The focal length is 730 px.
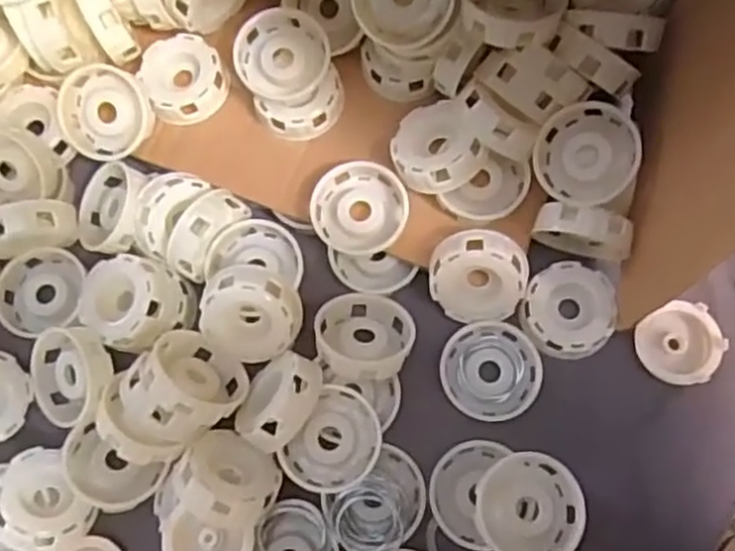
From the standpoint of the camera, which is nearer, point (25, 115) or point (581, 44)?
point (581, 44)

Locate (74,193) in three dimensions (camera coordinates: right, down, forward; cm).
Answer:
(-20.9, -5.8, 51.9)

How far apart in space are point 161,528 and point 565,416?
0.820 feet

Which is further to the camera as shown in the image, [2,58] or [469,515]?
[2,58]

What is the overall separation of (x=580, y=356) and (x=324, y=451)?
170mm

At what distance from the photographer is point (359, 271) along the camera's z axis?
0.492m

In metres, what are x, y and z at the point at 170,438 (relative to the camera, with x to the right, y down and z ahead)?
(-0.115, 0.095, 0.424)

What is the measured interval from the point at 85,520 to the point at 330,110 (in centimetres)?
29.9

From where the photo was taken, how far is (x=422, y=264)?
471 millimetres

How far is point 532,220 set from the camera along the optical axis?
46.7 centimetres

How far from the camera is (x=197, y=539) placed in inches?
16.45

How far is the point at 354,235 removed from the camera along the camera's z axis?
18.59 inches

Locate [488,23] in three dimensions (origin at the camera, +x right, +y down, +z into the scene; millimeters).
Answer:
(71, -147, 422)

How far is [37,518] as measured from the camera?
0.418 meters

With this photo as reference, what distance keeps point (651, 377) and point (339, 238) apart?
0.215 meters

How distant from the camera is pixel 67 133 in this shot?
0.499 meters

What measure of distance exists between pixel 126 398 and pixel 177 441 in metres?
0.040

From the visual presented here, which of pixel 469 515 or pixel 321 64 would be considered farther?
pixel 321 64

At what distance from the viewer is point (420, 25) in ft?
1.485

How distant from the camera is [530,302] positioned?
0.460m

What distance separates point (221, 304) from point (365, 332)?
9.1 centimetres
